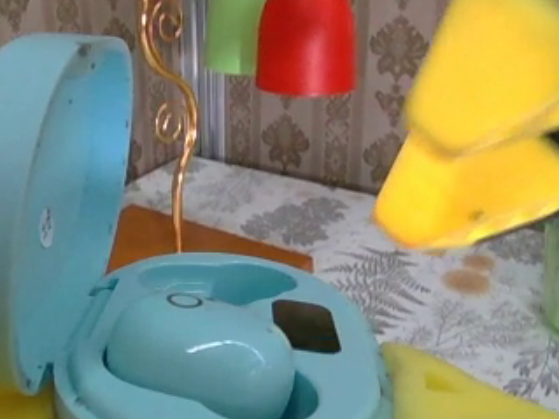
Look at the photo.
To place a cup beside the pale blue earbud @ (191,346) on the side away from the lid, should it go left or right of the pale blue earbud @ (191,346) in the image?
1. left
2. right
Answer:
2
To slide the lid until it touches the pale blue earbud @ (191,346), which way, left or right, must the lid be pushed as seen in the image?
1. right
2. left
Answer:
1
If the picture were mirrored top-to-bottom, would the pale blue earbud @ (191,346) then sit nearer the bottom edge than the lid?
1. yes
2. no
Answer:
2
